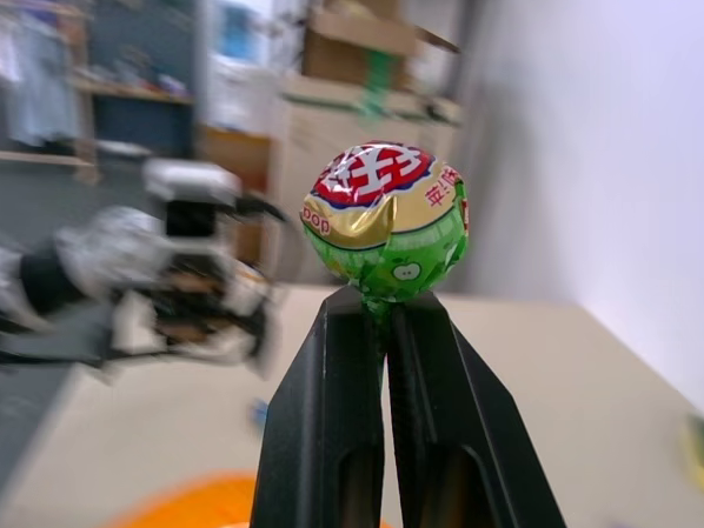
Is the green-wrapped lollipop @ column 386, row 218 nearer the camera than pixel column 91, row 247 is? Return a boolean.

True

Would you say pixel column 145, row 233 is behind pixel column 359, row 249, depth-wise, from the camera's view? Return a boolean.

True

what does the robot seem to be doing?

picking up and holding a lollipop

Give me the direct distance from pixel column 269, row 467 to pixel column 359, row 249. (Unit: inches)

1.3in

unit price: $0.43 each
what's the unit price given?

$0.43 each

Which sits closer to the camera, pixel column 269, row 467 or pixel column 196, row 293, in this frame?

Pixel column 269, row 467

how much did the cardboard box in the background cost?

i can't tell what the box cost from a photo.

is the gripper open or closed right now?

it's closed, with its jaws pinched around a thin stick.

